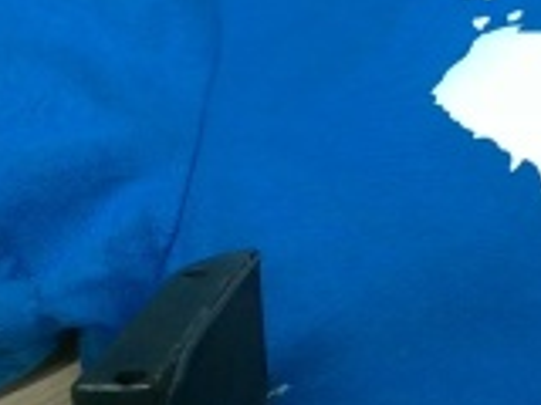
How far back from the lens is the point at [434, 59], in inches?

5.3 inches

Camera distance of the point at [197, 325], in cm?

7.5 centimetres

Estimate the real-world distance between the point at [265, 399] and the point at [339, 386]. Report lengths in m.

0.011 metres

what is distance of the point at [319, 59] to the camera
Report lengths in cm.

14.0 centimetres

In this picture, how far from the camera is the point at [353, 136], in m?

0.127 metres

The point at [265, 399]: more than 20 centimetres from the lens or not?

no

